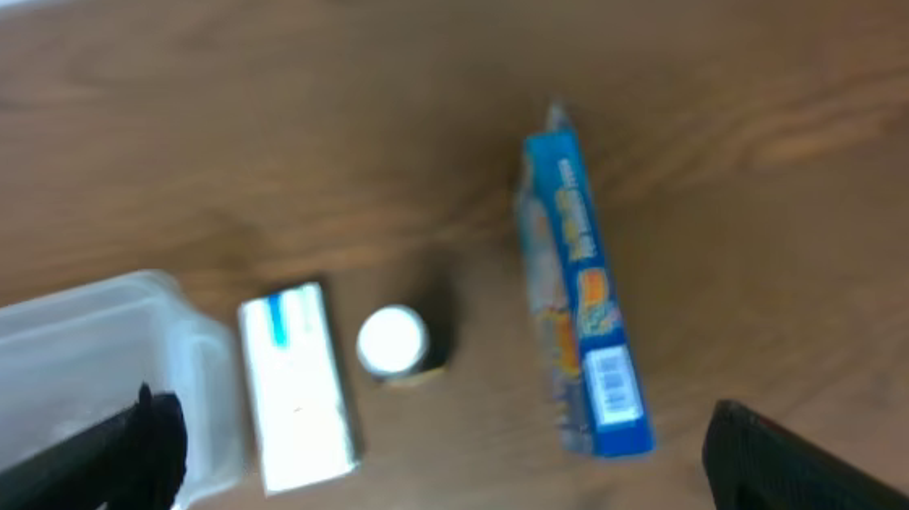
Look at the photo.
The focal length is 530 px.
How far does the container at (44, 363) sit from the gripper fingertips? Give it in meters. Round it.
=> 0.41
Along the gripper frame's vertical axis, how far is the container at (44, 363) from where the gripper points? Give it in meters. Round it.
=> 0.16 down
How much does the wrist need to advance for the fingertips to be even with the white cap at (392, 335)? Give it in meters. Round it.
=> 0.15
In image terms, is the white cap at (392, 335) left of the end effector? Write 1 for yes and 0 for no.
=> 1
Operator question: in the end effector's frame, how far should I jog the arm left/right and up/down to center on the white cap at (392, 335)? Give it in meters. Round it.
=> 0.03 left, 0.08 down
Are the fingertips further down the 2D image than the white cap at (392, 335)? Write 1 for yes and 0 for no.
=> 1
